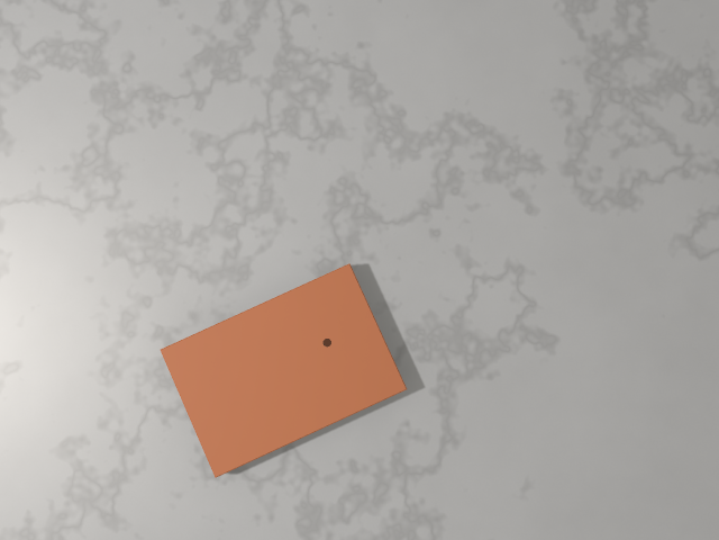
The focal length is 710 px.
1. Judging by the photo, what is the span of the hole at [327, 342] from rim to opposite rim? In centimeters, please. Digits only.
0.4
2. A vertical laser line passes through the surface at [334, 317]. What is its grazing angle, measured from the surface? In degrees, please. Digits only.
90
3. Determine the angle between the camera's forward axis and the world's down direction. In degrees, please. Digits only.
4
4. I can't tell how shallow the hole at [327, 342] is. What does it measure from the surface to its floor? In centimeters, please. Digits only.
0.7
